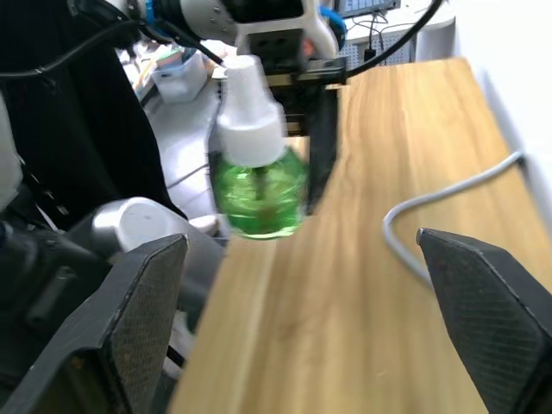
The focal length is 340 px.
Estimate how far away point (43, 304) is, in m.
0.270
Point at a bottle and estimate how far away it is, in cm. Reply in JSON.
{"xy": [261, 176], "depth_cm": 14.9}
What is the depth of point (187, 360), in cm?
27.7
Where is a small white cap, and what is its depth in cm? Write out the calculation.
Position in the image: (250, 121)
Opposite edges: (243, 56), (256, 166)
Size in the image = √((256 - 243)² + (166 - 56)²) = 111 px
True size ≈ 4.4 cm
Distance from the camera = focal length × true size / size in the image = 340 × 4.4 / 111 = 13.5 cm
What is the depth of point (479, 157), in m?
0.371
